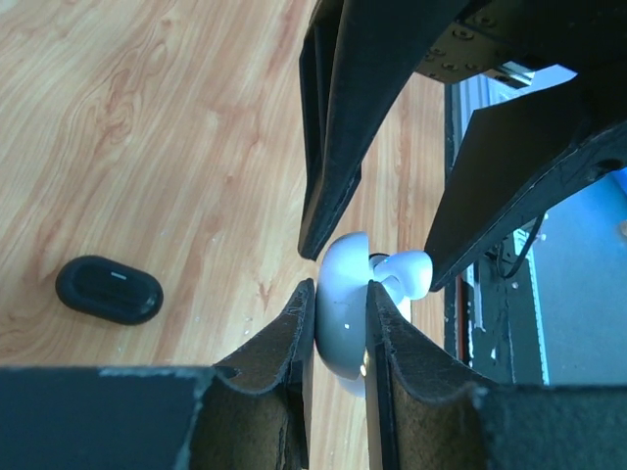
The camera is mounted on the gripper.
Operator: Does the black oval case have a width larger than 0.06 m? Return a boolean.
Robot: false
Operator: How far is the black oval case from me, looking through this camera? A rough figure will do. Answer in a sentence.
Robot: The black oval case sits 0.28 m from the camera.
